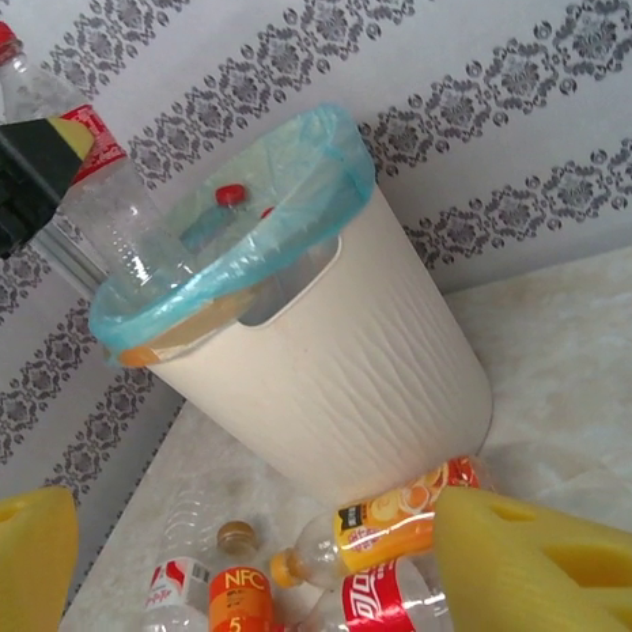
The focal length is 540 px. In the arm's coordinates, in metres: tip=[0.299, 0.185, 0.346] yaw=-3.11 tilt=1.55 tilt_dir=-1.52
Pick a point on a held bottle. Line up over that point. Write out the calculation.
Held bottle: at (117, 209)
Spot straight below the gripper: below the picture
Gap right in the picture ≈ -0.108 m
Gap up in the picture ≈ 0.331 m
Picture right, in the arm's axes = (cos(yaw), sin(yaw)) = (cos(-3.11), sin(-3.11)) = (-1.000, -0.032)
Picture up, in the arm's axes = (-sin(yaw), cos(yaw)) = (0.032, -1.000)
Move = gap right * picture right + gap up * picture up = -0.108 * (-1.000, -0.032) + 0.331 * (0.032, -1.000) = (0.119, -0.328) m
New position = tip + move = (0.299, 0.185) + (0.119, -0.328) = (0.418, -0.143) m
Length of the move = sqrt(0.119^2 + (-0.328)^2) = 0.349 m
Lined up already (within 0.02 m)? 0.349 >= 0.02, so no
